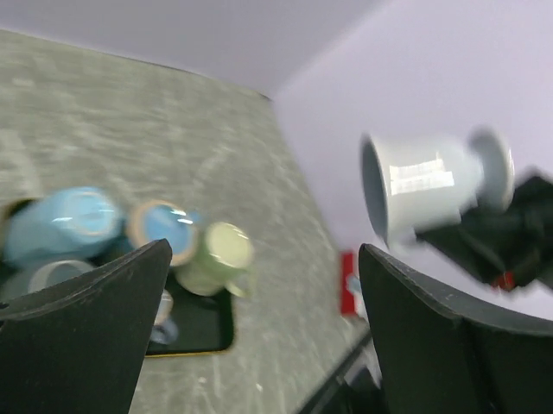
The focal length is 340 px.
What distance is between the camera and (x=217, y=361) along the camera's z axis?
0.496 m

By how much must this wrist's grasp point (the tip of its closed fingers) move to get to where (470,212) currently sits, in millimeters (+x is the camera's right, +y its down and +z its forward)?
(171, -15, 135)

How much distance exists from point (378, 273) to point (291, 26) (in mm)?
771

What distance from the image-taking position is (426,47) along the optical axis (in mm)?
756

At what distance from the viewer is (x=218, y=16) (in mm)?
649

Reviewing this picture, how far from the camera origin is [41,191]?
0.423m

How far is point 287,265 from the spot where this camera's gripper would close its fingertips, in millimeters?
573

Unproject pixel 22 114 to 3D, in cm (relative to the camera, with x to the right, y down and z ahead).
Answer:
(-33.9, -12.7, 44.8)

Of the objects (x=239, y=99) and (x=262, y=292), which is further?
(x=239, y=99)

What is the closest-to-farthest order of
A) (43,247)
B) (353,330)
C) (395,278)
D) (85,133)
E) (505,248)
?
(395,278) < (505,248) < (43,247) < (85,133) < (353,330)

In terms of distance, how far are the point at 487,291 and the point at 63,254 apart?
2.656ft

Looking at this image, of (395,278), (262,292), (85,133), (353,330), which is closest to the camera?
(395,278)

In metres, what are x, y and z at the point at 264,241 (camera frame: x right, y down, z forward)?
(-0.022, 0.067, 0.694)

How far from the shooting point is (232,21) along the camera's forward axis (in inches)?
26.58

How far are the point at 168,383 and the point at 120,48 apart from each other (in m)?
0.575

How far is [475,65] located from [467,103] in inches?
2.99

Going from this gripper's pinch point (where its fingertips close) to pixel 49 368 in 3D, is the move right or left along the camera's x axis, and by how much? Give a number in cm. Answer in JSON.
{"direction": "left", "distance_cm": 4.4}

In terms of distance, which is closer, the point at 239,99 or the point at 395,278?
the point at 395,278

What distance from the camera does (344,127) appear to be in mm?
889

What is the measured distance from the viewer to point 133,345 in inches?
4.53

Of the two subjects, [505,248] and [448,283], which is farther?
[448,283]

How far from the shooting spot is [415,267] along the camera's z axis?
83.6 centimetres

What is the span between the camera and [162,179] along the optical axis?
572 mm

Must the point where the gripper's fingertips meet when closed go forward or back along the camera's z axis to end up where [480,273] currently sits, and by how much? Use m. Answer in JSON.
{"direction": "forward", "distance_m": 0.143}

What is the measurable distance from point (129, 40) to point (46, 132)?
0.845ft

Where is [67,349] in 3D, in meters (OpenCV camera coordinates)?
(-0.049, 0.033, 0.079)

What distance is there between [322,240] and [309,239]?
0.058 meters
